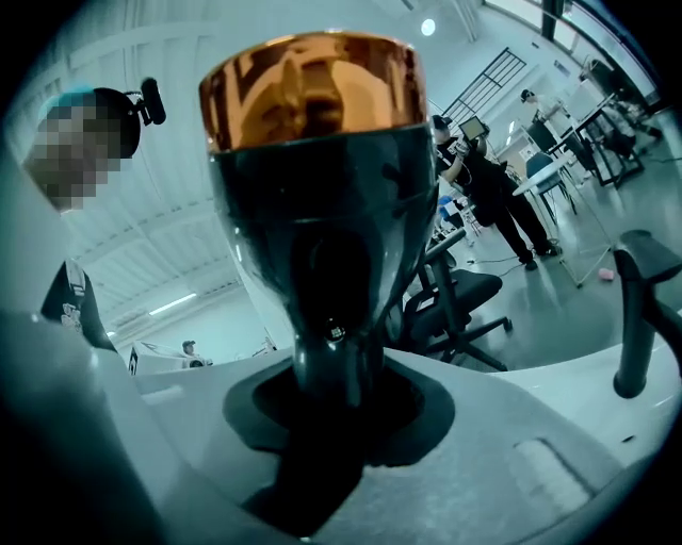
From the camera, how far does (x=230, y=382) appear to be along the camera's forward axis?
0.051 metres

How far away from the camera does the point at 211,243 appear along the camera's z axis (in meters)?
2.384

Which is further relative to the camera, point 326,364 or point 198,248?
point 198,248

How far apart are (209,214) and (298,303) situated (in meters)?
2.393

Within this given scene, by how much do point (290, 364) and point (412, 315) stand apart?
2.603 ft

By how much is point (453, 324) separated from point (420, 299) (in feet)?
1.197

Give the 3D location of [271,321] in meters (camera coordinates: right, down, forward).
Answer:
(-0.548, 0.441, 1.179)

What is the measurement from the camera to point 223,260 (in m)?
2.921

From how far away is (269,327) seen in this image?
3.866ft

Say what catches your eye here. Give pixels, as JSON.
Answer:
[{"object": "dryer", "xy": [314, 160]}]

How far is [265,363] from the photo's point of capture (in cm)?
6.9

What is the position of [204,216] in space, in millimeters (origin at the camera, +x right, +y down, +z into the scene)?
(-1721, -626, 1631)

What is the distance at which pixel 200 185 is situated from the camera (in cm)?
141.7

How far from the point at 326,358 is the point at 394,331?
0.739 metres

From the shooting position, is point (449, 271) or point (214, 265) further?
point (214, 265)

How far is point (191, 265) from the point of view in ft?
7.984

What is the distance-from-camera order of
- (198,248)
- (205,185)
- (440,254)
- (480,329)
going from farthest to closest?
1. (198,248)
2. (205,185)
3. (480,329)
4. (440,254)

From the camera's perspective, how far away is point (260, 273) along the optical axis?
62mm
